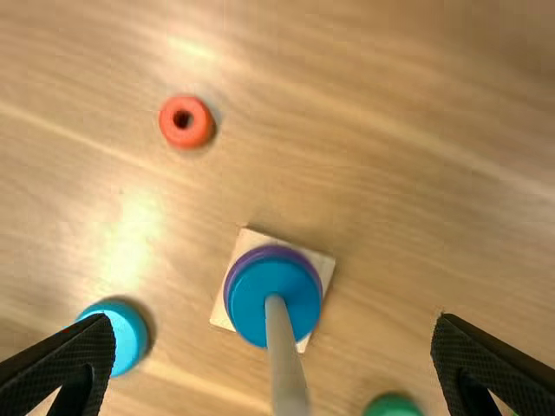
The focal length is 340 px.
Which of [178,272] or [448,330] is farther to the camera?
[178,272]

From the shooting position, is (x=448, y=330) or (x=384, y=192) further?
(x=384, y=192)

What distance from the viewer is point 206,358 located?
0.976 ft

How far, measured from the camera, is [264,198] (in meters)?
0.297

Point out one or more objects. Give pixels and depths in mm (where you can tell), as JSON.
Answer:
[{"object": "dark blue ring", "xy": [251, 299]}, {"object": "purple ring", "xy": [232, 279]}, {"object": "peg", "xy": [284, 355], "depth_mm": 144}]

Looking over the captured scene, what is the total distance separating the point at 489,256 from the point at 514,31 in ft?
0.676

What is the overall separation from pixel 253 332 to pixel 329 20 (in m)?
0.270

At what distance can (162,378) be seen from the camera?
0.296 m

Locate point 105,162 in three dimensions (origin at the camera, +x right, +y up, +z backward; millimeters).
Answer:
(-145, 41, -292)

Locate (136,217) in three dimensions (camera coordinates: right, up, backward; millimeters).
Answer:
(-118, -7, -294)

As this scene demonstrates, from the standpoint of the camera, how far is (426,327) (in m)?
0.304

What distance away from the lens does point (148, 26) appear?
29.1cm

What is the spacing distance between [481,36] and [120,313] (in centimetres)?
39.9

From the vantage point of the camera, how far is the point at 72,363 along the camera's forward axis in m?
0.077

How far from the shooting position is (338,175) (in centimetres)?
29.9

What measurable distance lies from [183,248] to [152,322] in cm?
7.2

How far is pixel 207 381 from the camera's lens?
0.298 m

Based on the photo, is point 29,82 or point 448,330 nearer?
point 448,330
